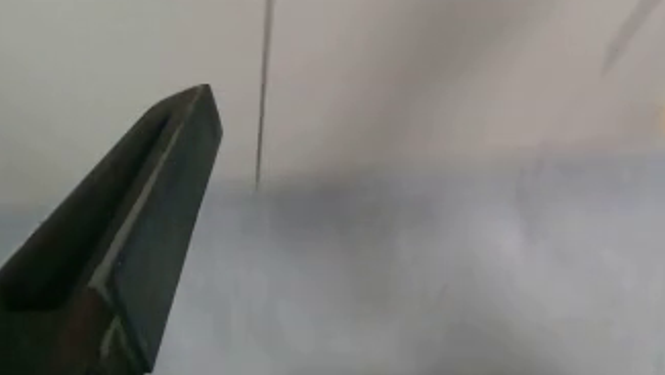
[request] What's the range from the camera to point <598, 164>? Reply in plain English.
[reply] Along the camera's viewing axis, point <598, 164> is 104.5 centimetres out.
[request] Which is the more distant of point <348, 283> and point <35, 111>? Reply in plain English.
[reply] Of point <348, 283> and point <35, 111>, the more remote from the camera is point <348, 283>.
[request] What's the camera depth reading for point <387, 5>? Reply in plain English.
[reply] In camera coordinates, point <387, 5> has a depth of 57.1 centimetres.
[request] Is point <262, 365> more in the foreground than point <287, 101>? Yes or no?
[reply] no
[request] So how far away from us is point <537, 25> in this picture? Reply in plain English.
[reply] Point <537, 25> has a depth from the camera of 63.1 centimetres.
